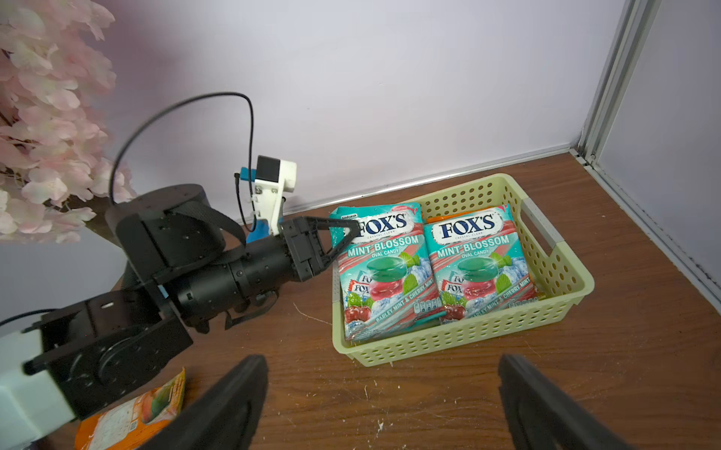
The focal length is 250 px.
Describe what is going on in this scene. A mostly black robot arm reaches in from the left, with its gripper by a container of Fox's candy bags. Pink blossoms hang in the upper left corner, and an orange packet lies at the lower left. Two dark, blurry fingers show at the bottom edge of the view.
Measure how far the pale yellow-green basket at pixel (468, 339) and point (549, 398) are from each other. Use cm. Roughly 28.8 cm
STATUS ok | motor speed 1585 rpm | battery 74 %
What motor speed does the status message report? The reported motor speed is 1585 rpm.
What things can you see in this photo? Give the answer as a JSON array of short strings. ["robot arm", "plastic basket", "Fox's candy bags", "orange packet", "pink blossoms", "gripper fingers"]
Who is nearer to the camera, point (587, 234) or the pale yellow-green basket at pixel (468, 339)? The pale yellow-green basket at pixel (468, 339)
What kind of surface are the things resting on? They are resting on a brown wood-grain surface.
